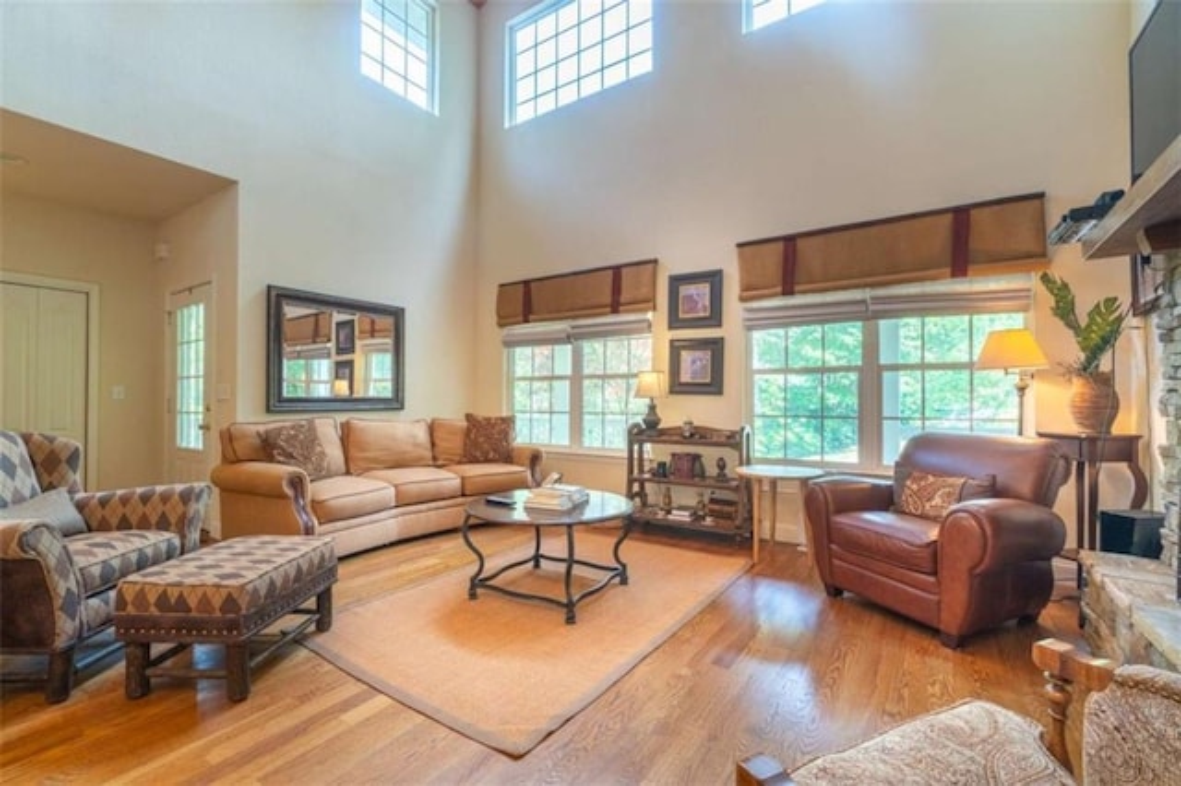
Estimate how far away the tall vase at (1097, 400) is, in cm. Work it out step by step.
Edges: (1095, 371), (1095, 435)
Real size ≈ 33.3 cm
Apparent size = 435 − 371 = 64 px
Focal length ≈ 550 px
Distance = focal length × real size ÷ apparent size = 550 × 33.3 ÷ 64 = 286.2 cm
